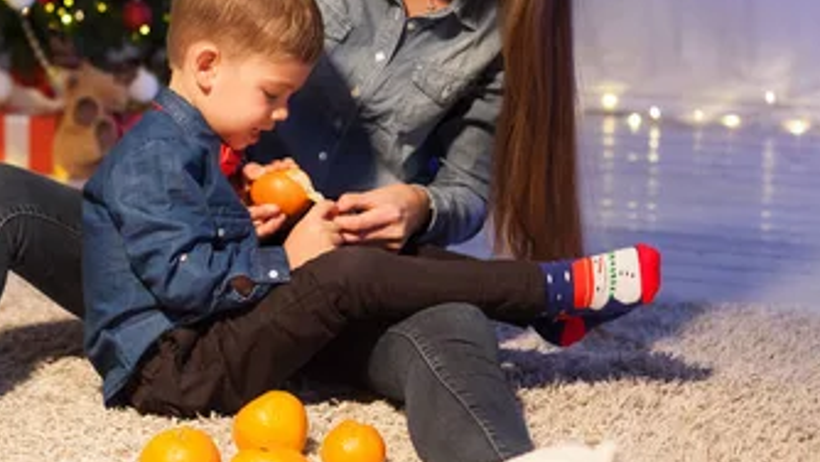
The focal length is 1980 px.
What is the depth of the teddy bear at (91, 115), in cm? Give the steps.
Edges: (88, 63), (77, 182)
True size: about 26.6 cm
Apparent size = sqrt((88 - 77)^2 + (182 - 63)^2) = 120 px
Depth = focal length * true size / apparent size = 1980 * 26.6 / 120 = 438.9 cm
